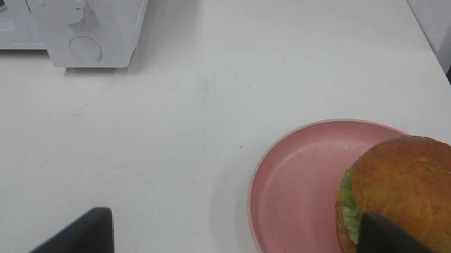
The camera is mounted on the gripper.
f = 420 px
How far do I shift left or right to line up with the pink plate at (x=294, y=213), in centimetres?
5.5 cm right
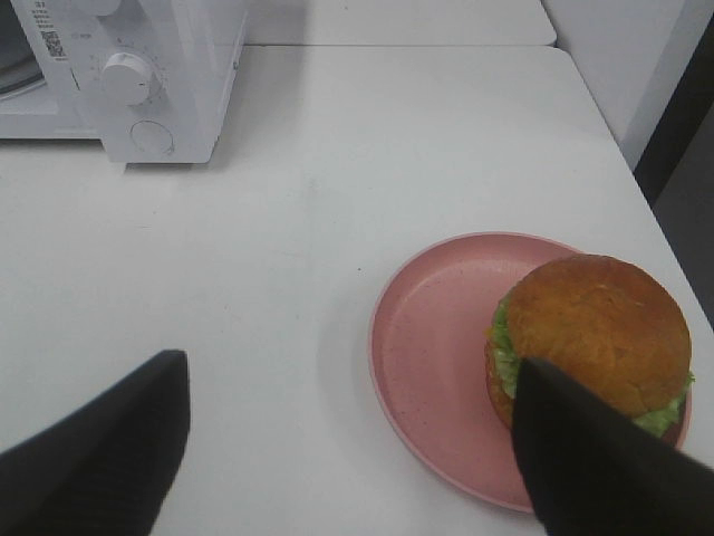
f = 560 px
How far do I shift left or right to line up with the pink plate at (x=436, y=346), in centimetres?
6.1 cm right
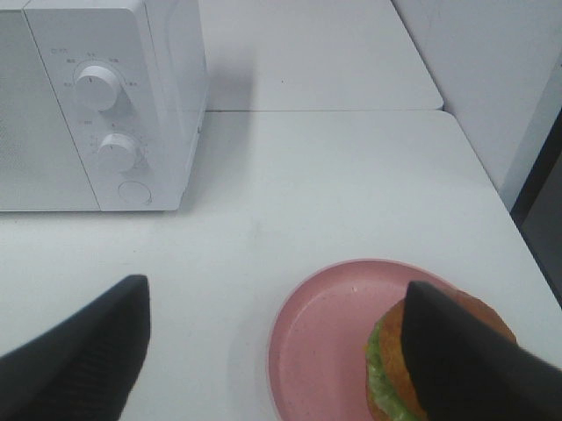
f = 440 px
How far do I shift left or right to line up with the pink plate at (x=325, y=337), in centimetres?
4.6 cm right
